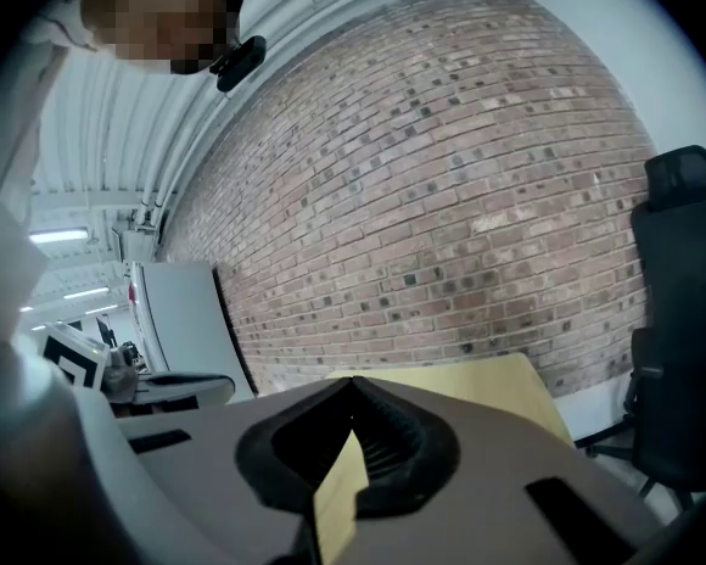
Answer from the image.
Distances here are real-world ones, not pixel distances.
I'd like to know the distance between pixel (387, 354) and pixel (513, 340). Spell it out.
Forty-nine centimetres.
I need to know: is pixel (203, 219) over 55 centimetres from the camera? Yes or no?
Yes.
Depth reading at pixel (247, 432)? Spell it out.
Five centimetres.
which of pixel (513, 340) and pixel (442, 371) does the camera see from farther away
Pixel (513, 340).
